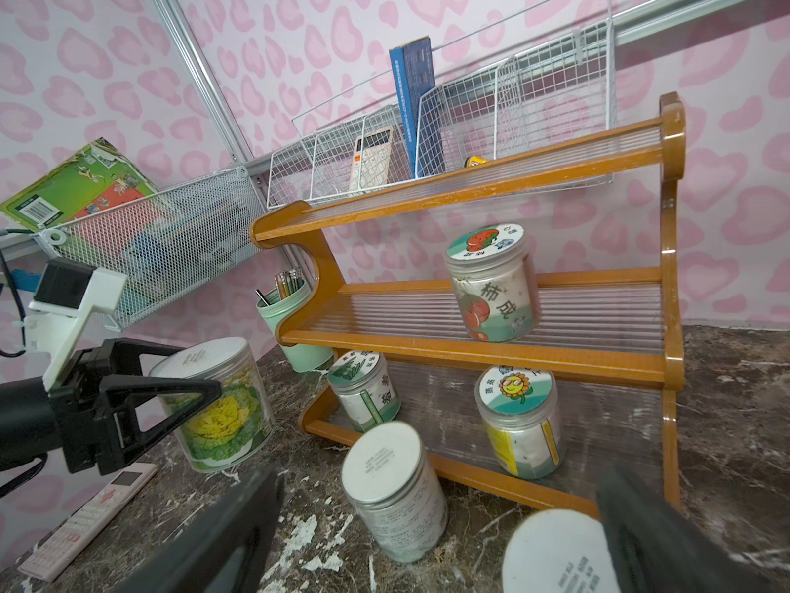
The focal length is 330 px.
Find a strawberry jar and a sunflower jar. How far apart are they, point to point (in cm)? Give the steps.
Strawberry jar: pixel (495, 287), depth ≈ 30.1 cm
Sunflower jar: pixel (520, 421), depth ≈ 31.9 cm
Offset across the image ≈ 12.2 cm
Depth offset = 31.9 - 30.1 = 1.8 cm
Total distance = sqrt(offset across the image^2 + depth offset^2) = sqrt(12.2^2 + 1.8^2) = 12.3 cm
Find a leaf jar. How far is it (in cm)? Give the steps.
Position in the image: (365, 391)
Edges: (339, 400), (389, 377)
Apparent size = sqrt((389 - 339)^2 + (400 - 377)^2) = 55 px
Real size ≈ 7.4 cm
Depth = focal length * real size / apparent size = 330 * 7.4 / 55 = 44.4 cm
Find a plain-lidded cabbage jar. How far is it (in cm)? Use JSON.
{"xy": [226, 416], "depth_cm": 31.3}
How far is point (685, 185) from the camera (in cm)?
44.0
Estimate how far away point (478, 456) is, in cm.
41.0
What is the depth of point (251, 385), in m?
0.335
